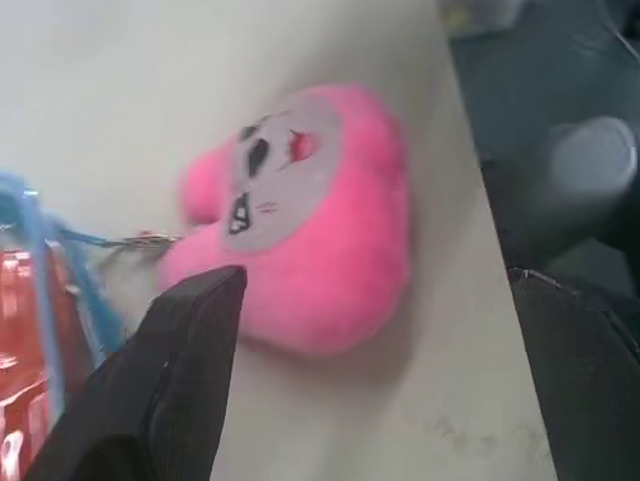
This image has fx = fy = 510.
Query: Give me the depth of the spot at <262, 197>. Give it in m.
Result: 0.167 m.
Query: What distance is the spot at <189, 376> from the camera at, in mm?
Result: 69 mm.
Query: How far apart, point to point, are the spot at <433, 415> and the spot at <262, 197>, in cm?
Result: 9.2 cm.
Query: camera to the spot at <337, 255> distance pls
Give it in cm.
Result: 14.6 cm.
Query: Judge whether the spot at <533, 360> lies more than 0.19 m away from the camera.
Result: No.
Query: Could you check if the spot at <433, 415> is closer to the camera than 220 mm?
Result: Yes.
